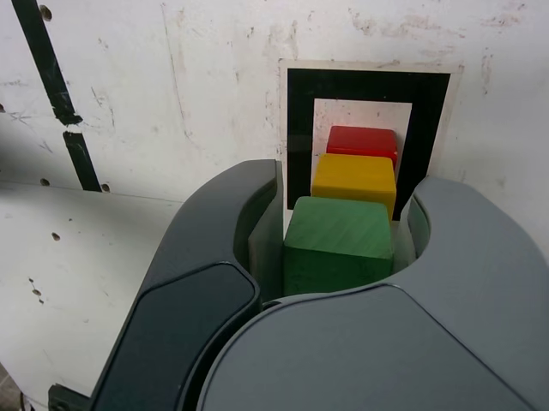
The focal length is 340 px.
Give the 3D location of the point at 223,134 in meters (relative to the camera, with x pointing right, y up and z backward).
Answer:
(-0.035, 0.052, -0.244)

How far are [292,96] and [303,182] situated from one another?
0.208 ft

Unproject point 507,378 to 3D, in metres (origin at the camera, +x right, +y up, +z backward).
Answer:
(0.035, -0.026, -0.050)

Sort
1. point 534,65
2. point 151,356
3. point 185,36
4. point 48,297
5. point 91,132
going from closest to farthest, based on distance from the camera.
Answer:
point 151,356 < point 534,65 < point 185,36 < point 91,132 < point 48,297

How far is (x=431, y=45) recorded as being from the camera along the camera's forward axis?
186 mm

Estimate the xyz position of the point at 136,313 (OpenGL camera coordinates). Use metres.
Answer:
(-0.027, -0.022, -0.068)

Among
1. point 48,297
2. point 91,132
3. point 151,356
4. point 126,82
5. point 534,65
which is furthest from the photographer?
point 48,297

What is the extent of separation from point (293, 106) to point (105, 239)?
0.759ft

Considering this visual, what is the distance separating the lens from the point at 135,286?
1.173ft

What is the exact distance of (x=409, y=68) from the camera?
194mm

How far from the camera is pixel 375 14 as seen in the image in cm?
18.4

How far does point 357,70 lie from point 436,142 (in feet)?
0.225

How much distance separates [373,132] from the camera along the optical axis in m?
0.212

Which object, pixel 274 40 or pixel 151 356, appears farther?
pixel 274 40

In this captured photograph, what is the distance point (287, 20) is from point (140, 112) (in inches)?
4.98

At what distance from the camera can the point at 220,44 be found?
211 mm

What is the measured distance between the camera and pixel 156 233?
1.020 feet

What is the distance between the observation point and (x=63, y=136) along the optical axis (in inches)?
10.88

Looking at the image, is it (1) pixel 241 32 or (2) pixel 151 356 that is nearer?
(2) pixel 151 356

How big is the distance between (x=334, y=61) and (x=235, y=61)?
0.063 m

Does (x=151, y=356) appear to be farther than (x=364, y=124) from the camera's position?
No

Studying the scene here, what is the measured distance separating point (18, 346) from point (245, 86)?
531 mm

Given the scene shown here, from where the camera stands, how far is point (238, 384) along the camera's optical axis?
0.174 feet
